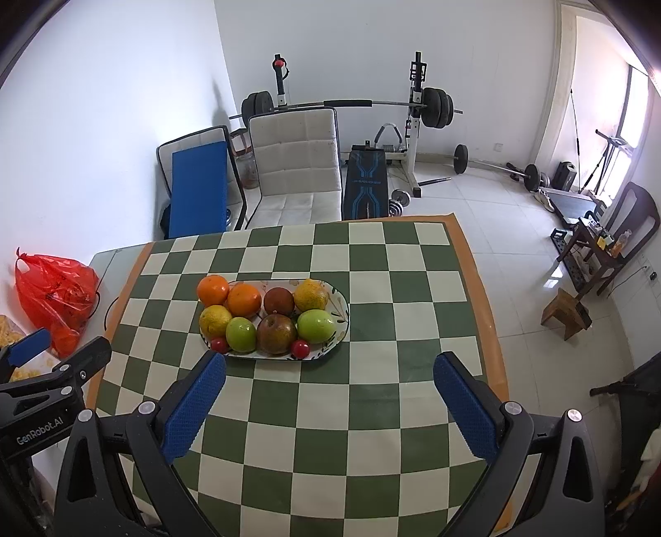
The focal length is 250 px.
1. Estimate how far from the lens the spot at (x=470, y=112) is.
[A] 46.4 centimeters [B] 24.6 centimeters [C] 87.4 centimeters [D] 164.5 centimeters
D
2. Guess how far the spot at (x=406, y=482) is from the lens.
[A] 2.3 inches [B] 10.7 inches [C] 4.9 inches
B
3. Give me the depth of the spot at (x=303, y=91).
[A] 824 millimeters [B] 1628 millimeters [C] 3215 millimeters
B
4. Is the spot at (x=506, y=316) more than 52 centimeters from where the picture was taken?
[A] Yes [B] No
A
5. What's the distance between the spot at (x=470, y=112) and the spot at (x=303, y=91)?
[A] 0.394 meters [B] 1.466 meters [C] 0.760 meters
B
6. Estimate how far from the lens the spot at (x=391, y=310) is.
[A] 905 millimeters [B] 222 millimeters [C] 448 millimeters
C
